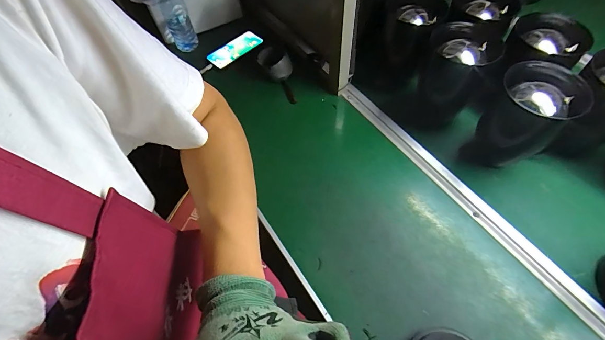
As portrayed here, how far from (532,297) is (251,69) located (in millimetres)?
755

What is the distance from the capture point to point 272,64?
2.573 feet

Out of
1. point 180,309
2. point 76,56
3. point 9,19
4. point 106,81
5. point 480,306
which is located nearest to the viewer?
point 9,19

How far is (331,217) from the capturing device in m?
0.62

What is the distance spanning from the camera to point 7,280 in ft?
0.51

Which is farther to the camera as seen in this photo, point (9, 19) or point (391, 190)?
point (391, 190)

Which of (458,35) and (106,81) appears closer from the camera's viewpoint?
(106,81)

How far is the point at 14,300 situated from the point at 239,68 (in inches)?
29.39

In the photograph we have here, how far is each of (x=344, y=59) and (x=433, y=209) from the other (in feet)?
1.34

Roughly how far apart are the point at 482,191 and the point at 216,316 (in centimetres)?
62.9

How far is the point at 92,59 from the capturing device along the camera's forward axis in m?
0.21

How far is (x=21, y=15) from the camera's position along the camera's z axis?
168 mm

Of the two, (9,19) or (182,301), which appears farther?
(182,301)

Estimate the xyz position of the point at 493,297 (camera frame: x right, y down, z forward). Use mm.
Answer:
(316, 212, 523)

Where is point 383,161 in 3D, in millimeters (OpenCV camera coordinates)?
(173, -18, 666)

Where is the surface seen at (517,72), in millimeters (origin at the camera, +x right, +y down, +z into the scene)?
(379, -172, 556)

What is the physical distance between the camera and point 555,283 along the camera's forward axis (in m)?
0.53

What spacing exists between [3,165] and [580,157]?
0.86m

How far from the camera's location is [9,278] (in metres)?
0.15

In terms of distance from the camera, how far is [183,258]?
0.30m

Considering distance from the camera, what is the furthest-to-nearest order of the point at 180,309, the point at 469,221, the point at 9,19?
the point at 469,221, the point at 180,309, the point at 9,19

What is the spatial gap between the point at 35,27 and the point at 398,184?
0.59 m

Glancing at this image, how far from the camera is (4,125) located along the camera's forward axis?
0.16m
